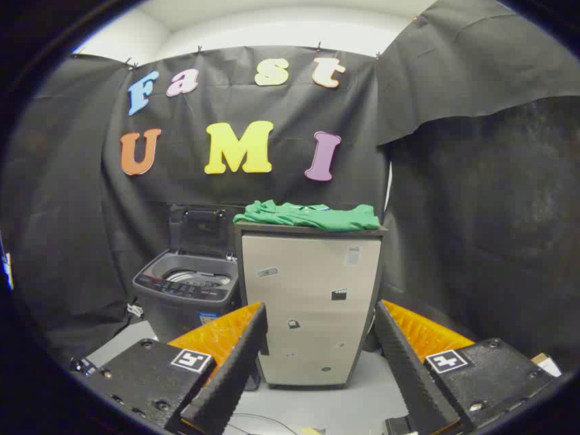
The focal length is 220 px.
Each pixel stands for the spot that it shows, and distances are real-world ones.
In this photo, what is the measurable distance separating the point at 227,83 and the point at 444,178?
4.154 feet

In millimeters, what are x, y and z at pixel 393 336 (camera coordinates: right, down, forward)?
(56, 80, 98)

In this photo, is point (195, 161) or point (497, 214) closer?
point (497, 214)

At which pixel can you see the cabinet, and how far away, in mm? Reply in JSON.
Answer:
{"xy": [311, 305], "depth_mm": 575}

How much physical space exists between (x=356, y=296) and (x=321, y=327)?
16.4 centimetres

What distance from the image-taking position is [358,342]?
0.605 metres

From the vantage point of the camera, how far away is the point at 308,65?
39.39 inches

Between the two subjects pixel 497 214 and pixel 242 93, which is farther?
pixel 242 93

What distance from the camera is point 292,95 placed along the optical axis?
1044 mm

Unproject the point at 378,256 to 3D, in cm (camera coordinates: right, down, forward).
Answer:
(22.9, 11.8, 53.5)

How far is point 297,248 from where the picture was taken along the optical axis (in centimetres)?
53.8

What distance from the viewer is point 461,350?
55 mm

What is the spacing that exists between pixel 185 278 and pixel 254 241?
0.507m

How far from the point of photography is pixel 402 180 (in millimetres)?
933

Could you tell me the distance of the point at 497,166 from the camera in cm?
39.0

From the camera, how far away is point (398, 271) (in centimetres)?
96.8

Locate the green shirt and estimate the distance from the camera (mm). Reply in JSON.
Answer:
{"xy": [312, 215], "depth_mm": 567}

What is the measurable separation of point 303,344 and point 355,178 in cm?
93.1
